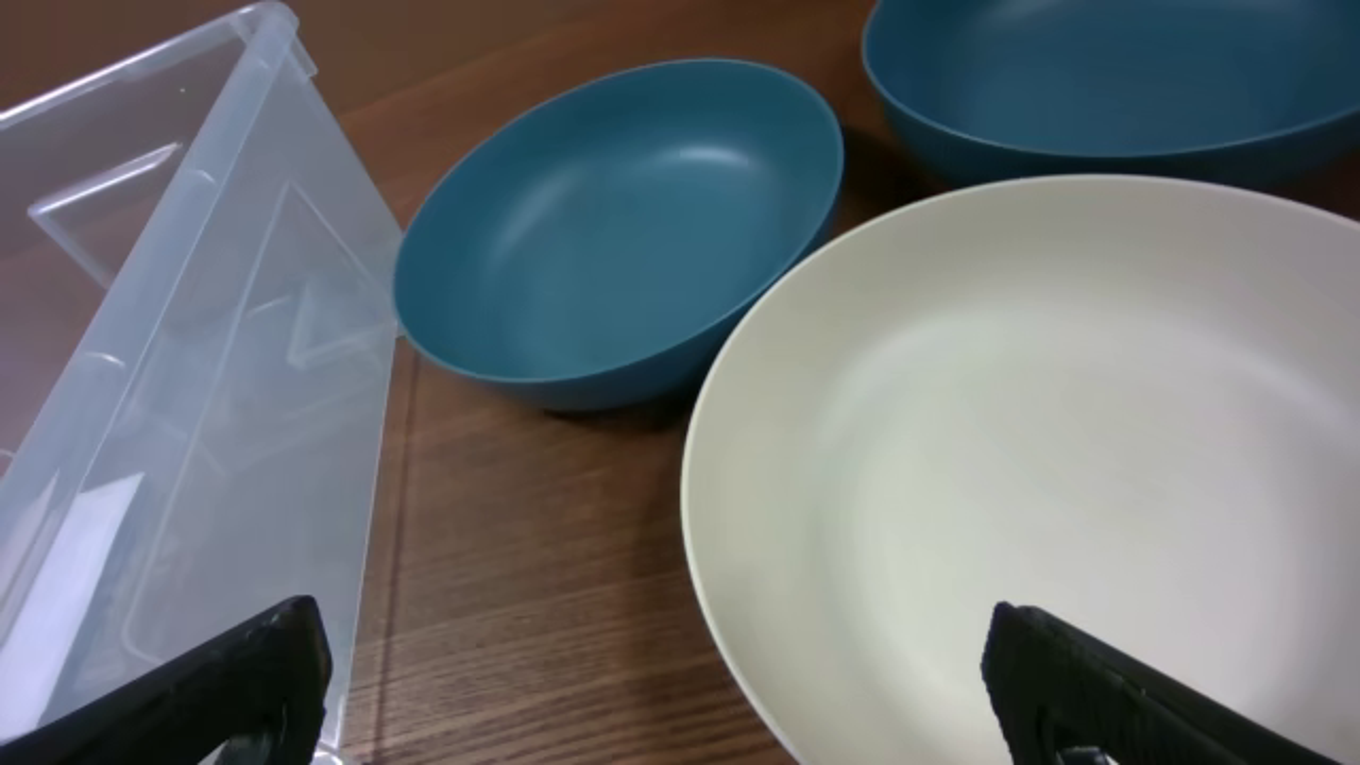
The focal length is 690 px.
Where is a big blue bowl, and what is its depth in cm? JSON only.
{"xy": [606, 232], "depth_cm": 34.9}
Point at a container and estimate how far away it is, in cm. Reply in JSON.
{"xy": [200, 230], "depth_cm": 20.6}
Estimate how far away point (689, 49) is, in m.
0.461
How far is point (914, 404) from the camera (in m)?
0.237
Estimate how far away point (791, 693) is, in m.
0.169
